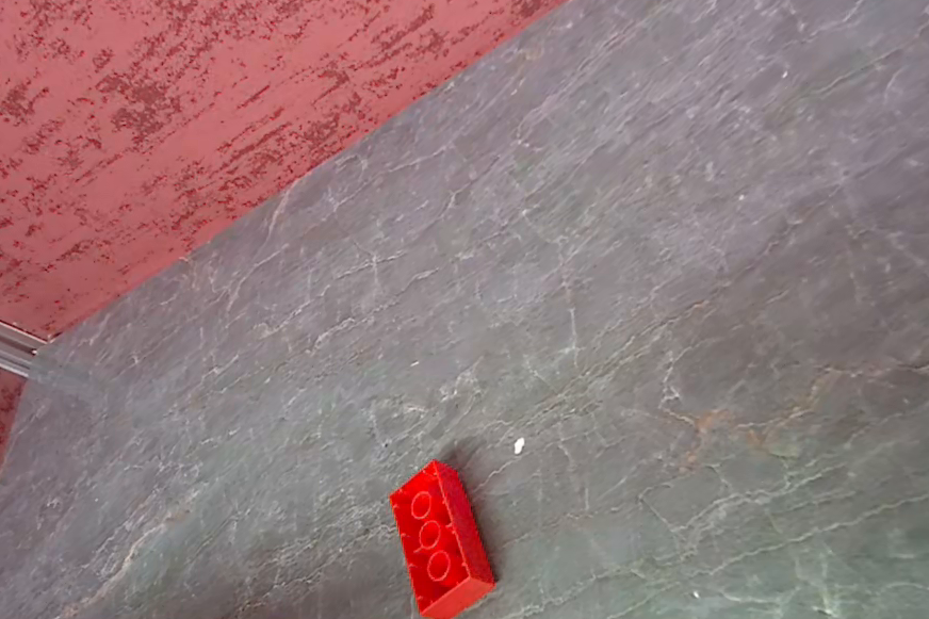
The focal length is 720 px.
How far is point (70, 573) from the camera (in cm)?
57.8
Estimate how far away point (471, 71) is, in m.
0.49
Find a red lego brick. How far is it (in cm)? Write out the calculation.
Location: (430, 507)
Edge pixels: (415, 476), (462, 609)
Apparent span = √((462 - 415)² + (609 - 476)²) = 141 px
Actual span ≈ 6.8 cm
Depth = focal length × actual span / apparent span = 720 × 6.8 / 141 = 34.7 cm
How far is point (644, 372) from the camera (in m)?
0.33
